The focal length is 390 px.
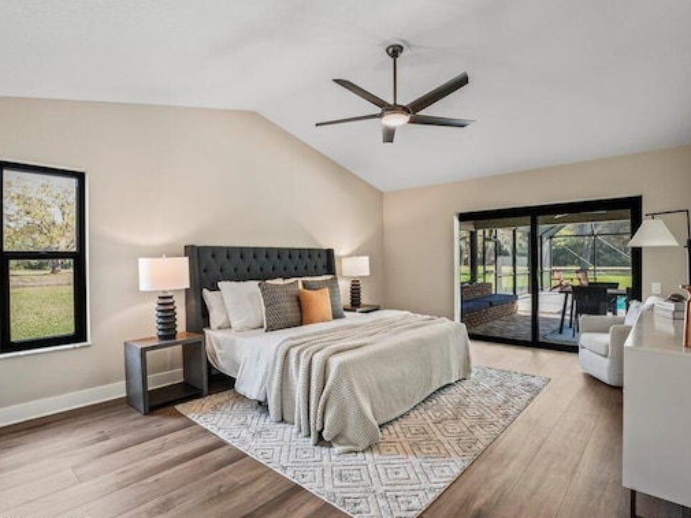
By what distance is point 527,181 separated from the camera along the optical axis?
5383 mm

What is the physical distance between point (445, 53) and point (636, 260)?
3443mm

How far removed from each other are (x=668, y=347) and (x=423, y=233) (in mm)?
4658

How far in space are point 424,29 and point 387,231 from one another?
4.09 m

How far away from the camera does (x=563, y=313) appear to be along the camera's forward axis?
5.35m

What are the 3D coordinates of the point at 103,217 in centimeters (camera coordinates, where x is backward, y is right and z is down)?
(-362, -223, -38)

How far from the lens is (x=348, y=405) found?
266cm

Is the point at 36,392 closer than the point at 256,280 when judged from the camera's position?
Yes

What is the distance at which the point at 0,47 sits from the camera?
2.43 meters

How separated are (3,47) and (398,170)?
4555mm

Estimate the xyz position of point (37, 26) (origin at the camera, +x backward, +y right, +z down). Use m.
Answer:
(-2.29, -1.79, -1.35)

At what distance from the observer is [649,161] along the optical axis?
454 centimetres

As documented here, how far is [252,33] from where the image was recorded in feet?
9.26

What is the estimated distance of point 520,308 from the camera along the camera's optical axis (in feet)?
18.7

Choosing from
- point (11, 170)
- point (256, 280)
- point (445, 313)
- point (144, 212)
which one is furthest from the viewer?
point (445, 313)

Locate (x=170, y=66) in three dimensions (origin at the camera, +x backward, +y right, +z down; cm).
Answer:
(-313, -139, -153)

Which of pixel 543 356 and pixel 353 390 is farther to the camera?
pixel 543 356

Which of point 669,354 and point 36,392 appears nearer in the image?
point 669,354

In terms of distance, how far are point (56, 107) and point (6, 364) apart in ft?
7.07

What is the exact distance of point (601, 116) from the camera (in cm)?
400

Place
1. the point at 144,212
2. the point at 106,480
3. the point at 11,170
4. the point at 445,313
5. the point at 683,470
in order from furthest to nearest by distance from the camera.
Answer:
the point at 445,313
the point at 144,212
the point at 11,170
the point at 106,480
the point at 683,470

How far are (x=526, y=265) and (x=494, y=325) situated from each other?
1.07 m

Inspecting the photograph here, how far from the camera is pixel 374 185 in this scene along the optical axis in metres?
6.60
